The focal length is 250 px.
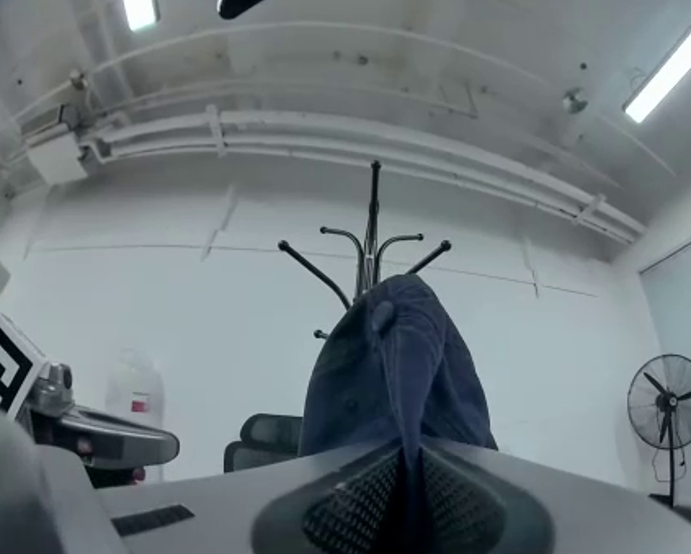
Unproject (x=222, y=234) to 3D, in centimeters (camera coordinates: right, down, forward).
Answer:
(-93.9, -33.2, 189.5)

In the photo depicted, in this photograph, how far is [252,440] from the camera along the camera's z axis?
1110mm

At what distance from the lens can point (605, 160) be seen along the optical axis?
1.929m

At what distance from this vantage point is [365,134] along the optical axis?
5.468 ft

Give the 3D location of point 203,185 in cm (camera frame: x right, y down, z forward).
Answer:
(-128.6, -82.4, 214.9)

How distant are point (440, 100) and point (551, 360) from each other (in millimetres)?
2761

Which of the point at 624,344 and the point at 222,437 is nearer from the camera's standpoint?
the point at 222,437

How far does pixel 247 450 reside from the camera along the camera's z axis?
3.540 feet

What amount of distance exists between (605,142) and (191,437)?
468.2cm

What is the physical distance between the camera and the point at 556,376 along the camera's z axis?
4.527ft

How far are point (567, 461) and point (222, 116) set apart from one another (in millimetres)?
3564

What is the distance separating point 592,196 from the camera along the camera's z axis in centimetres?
155.7

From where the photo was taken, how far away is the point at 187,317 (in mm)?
1555

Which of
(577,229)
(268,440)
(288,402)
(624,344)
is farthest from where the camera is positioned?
(577,229)

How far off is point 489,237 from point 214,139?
2425 millimetres

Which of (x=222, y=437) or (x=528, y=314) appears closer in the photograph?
(x=222, y=437)

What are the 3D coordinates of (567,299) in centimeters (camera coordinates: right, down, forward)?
(209.6, 16.0, 175.0)

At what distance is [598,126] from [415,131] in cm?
234.5

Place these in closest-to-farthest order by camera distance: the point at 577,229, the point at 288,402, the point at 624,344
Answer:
1. the point at 288,402
2. the point at 624,344
3. the point at 577,229

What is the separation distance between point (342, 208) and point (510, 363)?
5.945 feet

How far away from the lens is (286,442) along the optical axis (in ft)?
3.566

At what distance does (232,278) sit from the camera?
67.38 inches
